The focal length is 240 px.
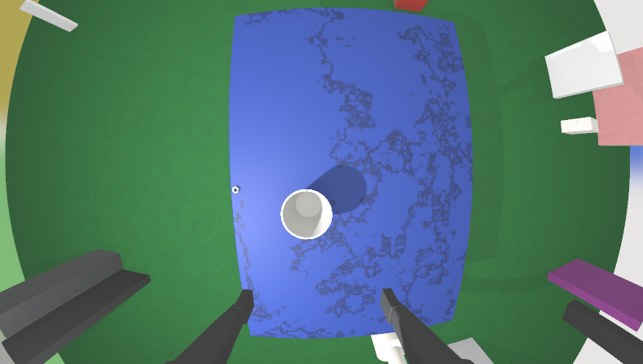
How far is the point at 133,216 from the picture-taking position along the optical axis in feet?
3.83

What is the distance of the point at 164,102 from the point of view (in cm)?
111.8

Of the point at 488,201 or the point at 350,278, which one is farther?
the point at 488,201

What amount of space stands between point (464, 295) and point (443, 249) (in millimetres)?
1154

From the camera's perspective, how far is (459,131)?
478mm

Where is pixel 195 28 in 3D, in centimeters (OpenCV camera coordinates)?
(-75.1, -93.1, 108.3)

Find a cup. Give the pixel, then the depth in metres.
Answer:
[306, 214], 0.483 metres

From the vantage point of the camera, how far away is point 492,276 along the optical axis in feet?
4.06

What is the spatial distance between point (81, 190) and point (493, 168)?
2.90m

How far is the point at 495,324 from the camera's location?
127.8 cm

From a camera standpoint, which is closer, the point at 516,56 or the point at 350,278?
the point at 350,278

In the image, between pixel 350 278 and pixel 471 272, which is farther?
pixel 471 272

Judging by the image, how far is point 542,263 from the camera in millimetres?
1246

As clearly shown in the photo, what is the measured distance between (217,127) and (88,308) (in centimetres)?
125.1

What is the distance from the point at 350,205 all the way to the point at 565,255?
2369 mm

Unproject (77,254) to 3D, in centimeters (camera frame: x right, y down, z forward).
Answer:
(-211.2, 62.5, 118.7)

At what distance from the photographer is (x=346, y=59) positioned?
18.21 inches

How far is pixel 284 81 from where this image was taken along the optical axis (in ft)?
1.52
